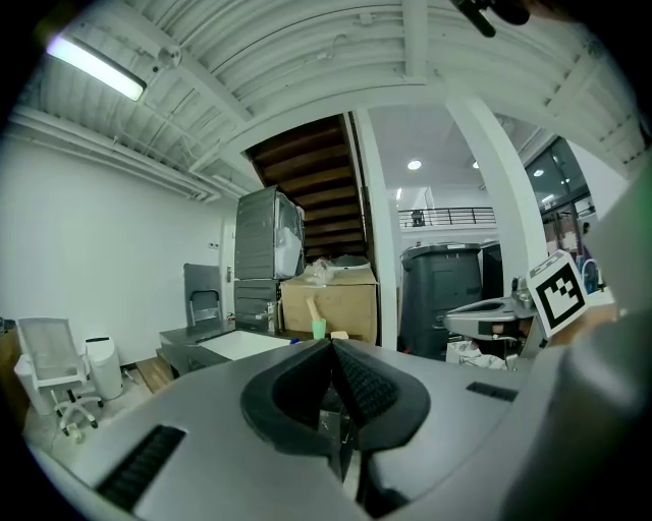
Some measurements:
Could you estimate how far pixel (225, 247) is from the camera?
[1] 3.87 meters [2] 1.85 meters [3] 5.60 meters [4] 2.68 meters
[4]
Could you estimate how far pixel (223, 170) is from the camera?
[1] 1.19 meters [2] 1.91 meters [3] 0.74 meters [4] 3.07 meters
[2]
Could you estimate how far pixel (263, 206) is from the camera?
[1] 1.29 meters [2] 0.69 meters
[1]
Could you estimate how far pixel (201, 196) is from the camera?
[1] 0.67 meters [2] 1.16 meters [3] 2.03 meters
[3]
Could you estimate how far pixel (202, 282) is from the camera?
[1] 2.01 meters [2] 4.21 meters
[1]
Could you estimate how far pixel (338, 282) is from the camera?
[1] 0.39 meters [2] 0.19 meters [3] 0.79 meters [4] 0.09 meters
[3]
